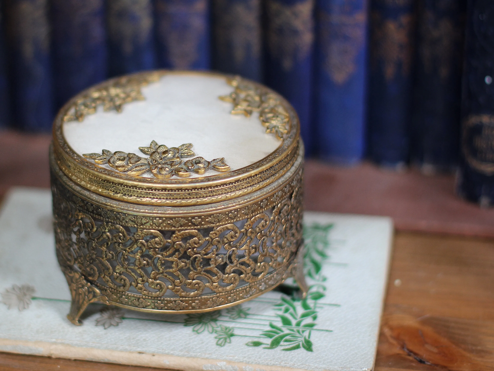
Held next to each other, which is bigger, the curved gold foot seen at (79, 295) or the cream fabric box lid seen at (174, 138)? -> The cream fabric box lid, in real size.
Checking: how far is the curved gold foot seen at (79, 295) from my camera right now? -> Approximately 569 millimetres.
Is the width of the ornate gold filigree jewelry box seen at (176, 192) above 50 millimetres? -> yep
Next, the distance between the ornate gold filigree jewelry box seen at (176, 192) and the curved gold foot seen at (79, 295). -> Close to 75 millimetres.
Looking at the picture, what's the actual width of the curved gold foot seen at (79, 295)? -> Looks like 13 millimetres.
